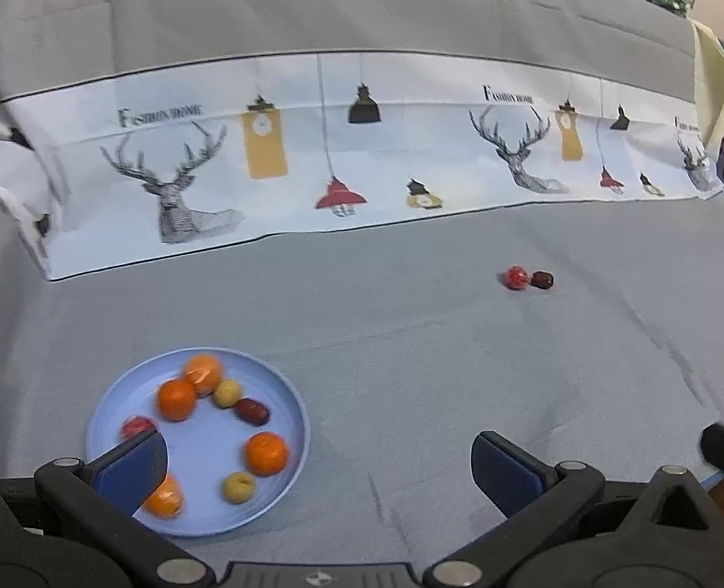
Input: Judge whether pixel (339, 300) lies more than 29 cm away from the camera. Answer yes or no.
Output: yes
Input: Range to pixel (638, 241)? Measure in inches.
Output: 28.7
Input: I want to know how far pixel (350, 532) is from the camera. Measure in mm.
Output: 336
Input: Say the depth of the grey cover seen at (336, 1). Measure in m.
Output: 0.630
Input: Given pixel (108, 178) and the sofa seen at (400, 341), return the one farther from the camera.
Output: pixel (108, 178)
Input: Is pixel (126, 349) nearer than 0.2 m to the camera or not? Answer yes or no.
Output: no
